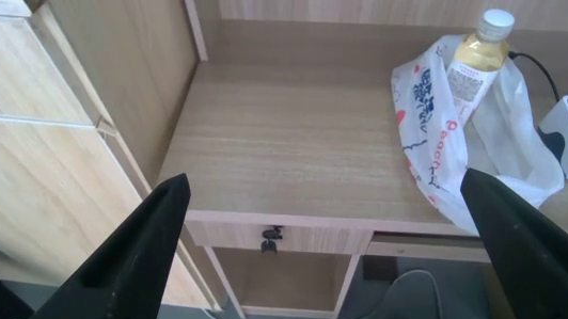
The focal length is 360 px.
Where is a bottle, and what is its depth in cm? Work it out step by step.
Position in the image: (482, 51)
Endpoints: (455, 52), (497, 75)
Apparent span = √((497 − 455)² + (75 − 52)²) = 48 px
Real span ≈ 6.0 cm
Distance = focal length × real span / apparent span = 360 × 6.0 / 48 = 45.0 cm
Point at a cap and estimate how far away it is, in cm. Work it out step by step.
Position in the image: (497, 22)
Endpoints: (480, 20), (510, 30)
Apparent span = √((510 − 480)² + (30 − 20)²) = 32 px
Real span ≈ 3.7 cm
Distance = focal length × real span / apparent span = 360 × 3.7 / 32 = 41.6 cm
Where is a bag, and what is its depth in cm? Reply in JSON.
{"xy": [516, 159], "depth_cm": 48.6}
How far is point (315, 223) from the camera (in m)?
0.471
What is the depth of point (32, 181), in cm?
53.1
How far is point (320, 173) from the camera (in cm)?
50.0
